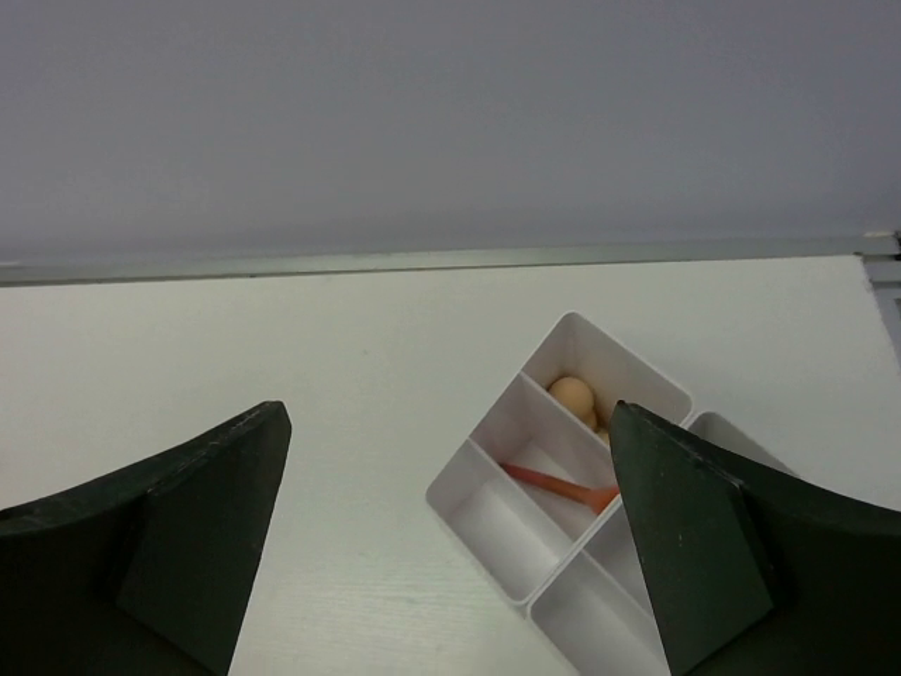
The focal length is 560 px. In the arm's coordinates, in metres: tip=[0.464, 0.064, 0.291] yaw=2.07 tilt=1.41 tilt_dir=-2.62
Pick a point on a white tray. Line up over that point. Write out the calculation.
White tray: pixel (500, 403)
Spot straight below the gripper: (517, 577)
Error right in the image ≈ 0.001 m
Error up in the image ≈ 0.092 m
Image right, in the arm's axes = (cos(yaw), sin(yaw)) = (cos(2.07), sin(2.07)) = (-0.479, 0.878)
Image up, in the arm's axes = (-sin(yaw), cos(yaw)) = (-0.878, -0.479)
Move = error right × image right + error up × image up = 0.001 × (-0.479, 0.878) + 0.092 × (-0.878, -0.479) = (-0.081, -0.043) m
Goal = tip + move = (0.464, 0.064) + (-0.081, -0.043) = (0.383, 0.021) m
Distance to move = √((-0.081)² + (-0.043)²) = 0.092 m
Lined up to begin with (within 0.02 m)? 0.092 ≥ 0.02, so no
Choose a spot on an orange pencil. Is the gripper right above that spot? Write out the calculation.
Orange pencil: pixel (556, 483)
Spot straight below the gripper: (517, 577)
Error right in the image ≈ 0.033 m
Error up in the image ≈ 0.054 m
Image right, in the arm's axes = (cos(yaw), sin(yaw)) = (cos(2.07), sin(2.07)) = (-0.479, 0.878)
Image up, in the arm's axes = (-sin(yaw), cos(yaw)) = (-0.878, -0.479)
Move = error right × image right + error up × image up = 0.033 × (-0.479, 0.878) + 0.054 × (-0.878, -0.479) = (-0.063, 0.003) m
Goal = tip + move = (0.464, 0.064) + (-0.063, 0.003) = (0.401, 0.067) m
Distance to move = √((-0.063)² + 0.003²) = 0.063 m
Lined up (within 0.02 m)? 0.063 ≥ 0.02, so no
